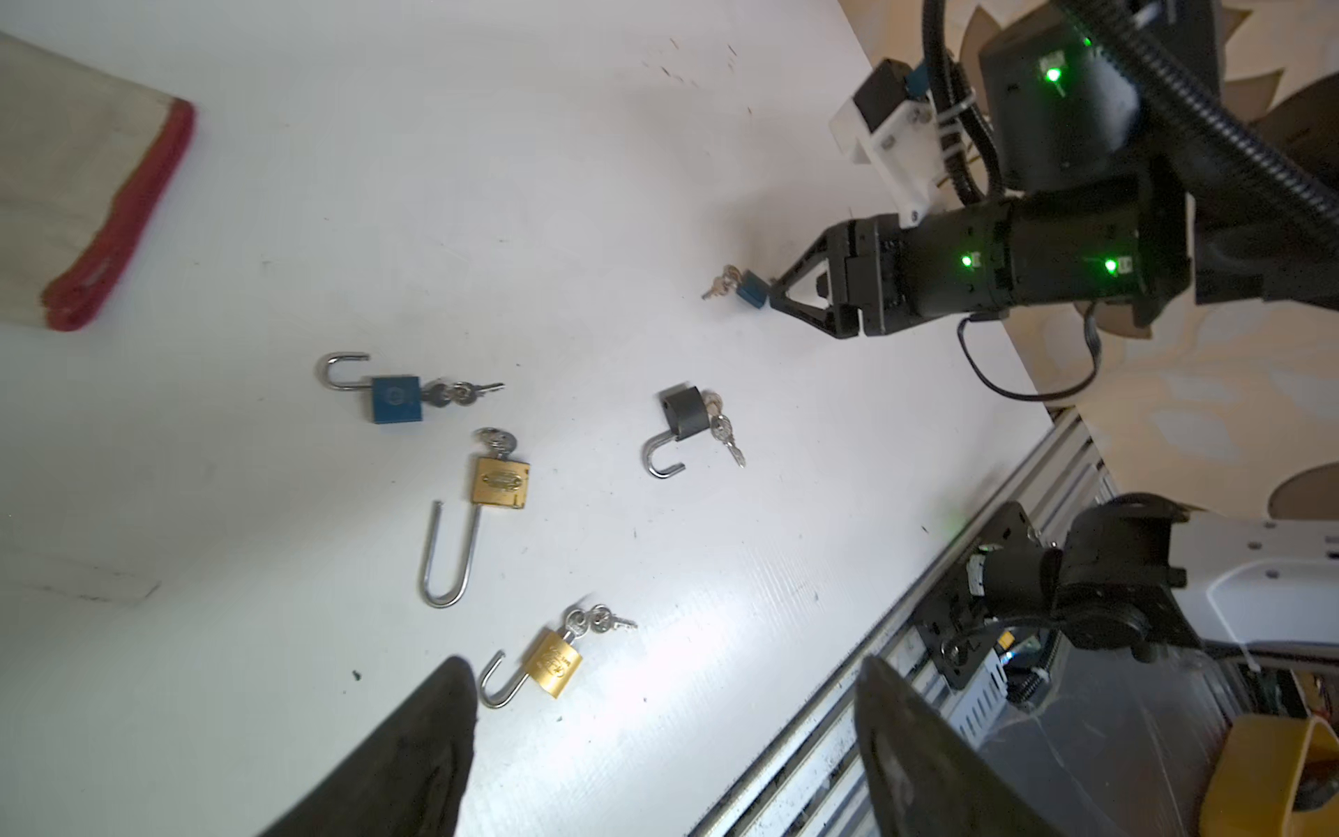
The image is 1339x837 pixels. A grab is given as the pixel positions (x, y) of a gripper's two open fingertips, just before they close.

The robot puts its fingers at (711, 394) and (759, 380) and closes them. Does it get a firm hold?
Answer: No

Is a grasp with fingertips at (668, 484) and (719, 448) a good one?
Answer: No

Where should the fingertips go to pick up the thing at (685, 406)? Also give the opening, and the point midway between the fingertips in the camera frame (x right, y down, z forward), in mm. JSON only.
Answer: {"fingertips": [[656, 426], [710, 406]], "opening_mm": 49, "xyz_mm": [12, -2, 346]}

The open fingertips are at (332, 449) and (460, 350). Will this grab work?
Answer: Yes

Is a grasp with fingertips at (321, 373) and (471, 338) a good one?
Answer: No

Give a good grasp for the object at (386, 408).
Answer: [[414, 362], [418, 443]]

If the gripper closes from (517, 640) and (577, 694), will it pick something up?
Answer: Yes

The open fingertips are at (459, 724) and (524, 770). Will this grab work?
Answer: No

